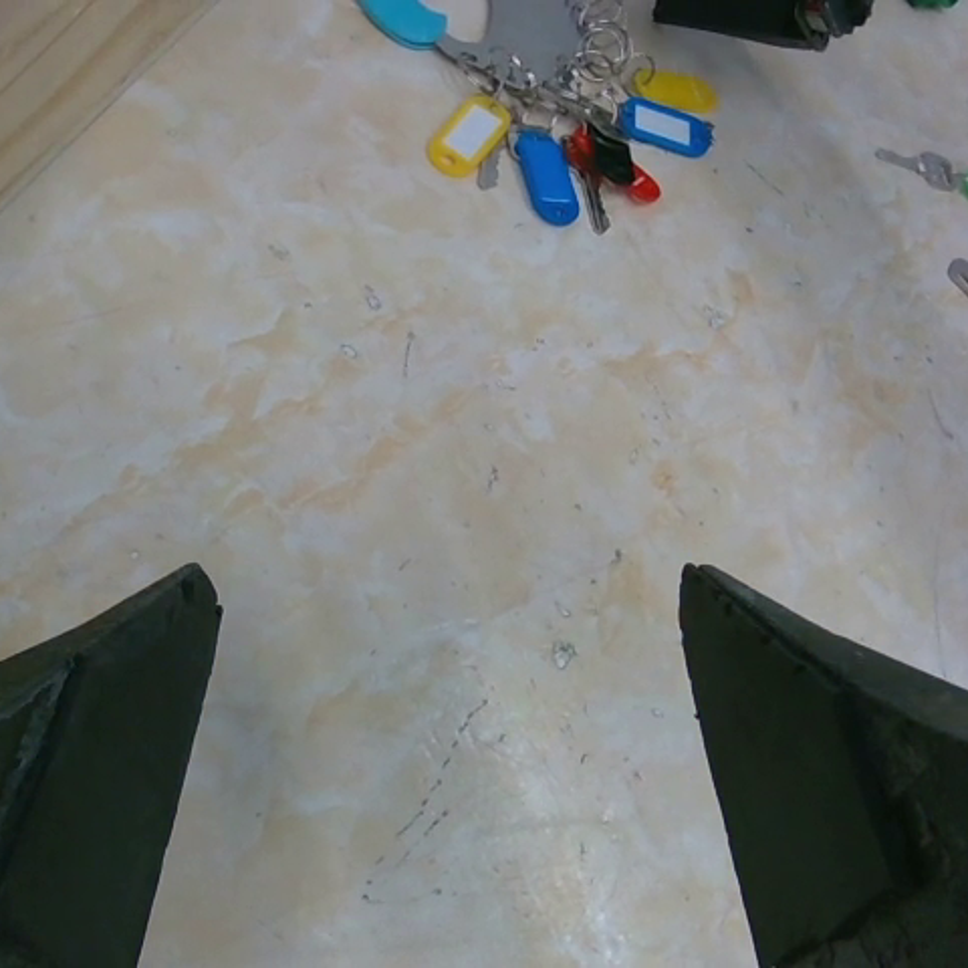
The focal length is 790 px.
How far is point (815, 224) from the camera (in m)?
0.391
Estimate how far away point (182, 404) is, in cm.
25.7
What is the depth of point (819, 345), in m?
0.359
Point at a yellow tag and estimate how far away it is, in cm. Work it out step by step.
Pixel: (476, 130)
Edges: (449, 119), (487, 153)
Apparent span = √((487 - 449)² + (153 - 119)²) = 51 px
True span ≈ 2.2 cm
Depth = focal length · true span / apparent span = 790 · 2.2 / 51 = 34.1 cm
